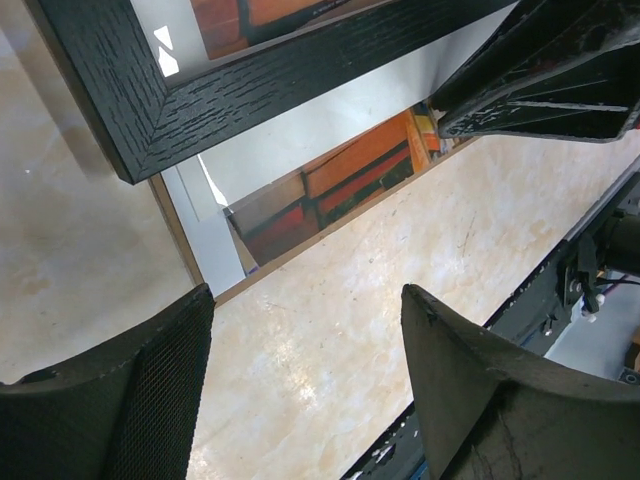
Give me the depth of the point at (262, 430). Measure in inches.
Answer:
Estimated at 8.5 in.
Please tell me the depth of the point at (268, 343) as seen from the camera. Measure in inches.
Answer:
That's 8.0 in.
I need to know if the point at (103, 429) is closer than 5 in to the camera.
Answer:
Yep
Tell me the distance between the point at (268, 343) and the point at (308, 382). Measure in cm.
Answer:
It's about 4.2 cm.
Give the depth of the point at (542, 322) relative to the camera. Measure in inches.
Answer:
It's 16.7 in away.
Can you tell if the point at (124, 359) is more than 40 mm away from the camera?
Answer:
Yep
